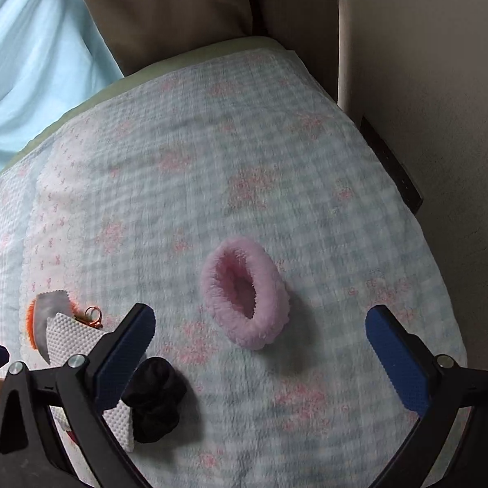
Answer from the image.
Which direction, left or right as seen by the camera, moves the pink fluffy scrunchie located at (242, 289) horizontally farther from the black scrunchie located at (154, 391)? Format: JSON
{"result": "right"}
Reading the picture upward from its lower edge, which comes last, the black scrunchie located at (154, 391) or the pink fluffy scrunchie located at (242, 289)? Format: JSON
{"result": "the pink fluffy scrunchie"}
